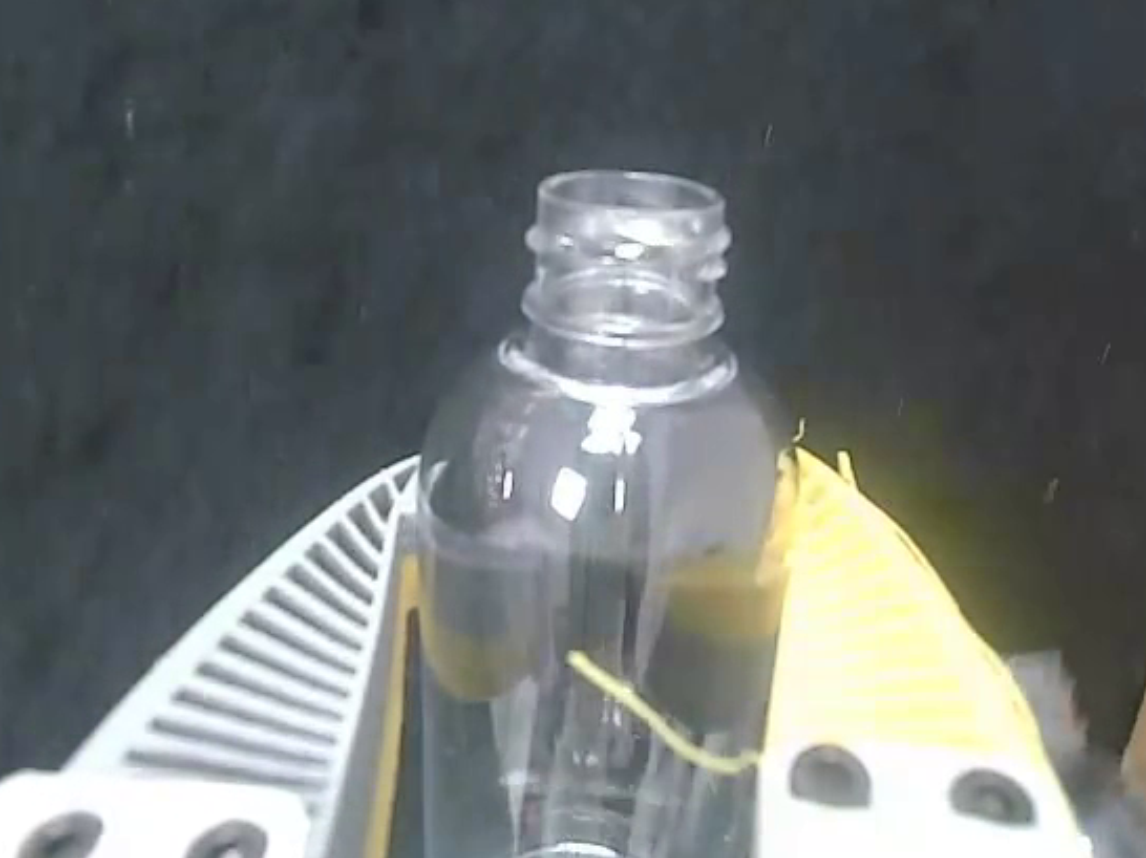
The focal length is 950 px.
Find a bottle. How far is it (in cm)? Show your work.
Pixel: (603, 464)
Edges: (420, 519), (771, 519)
Size in the image = 771 - 420 = 351 px
Physical size ≈ 3.9 cm
Depth = focal length * physical size / size in the image = 950 * 3.9 / 351 = 10.6 cm
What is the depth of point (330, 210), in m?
0.19
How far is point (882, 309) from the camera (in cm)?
19.7
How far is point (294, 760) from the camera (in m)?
0.08
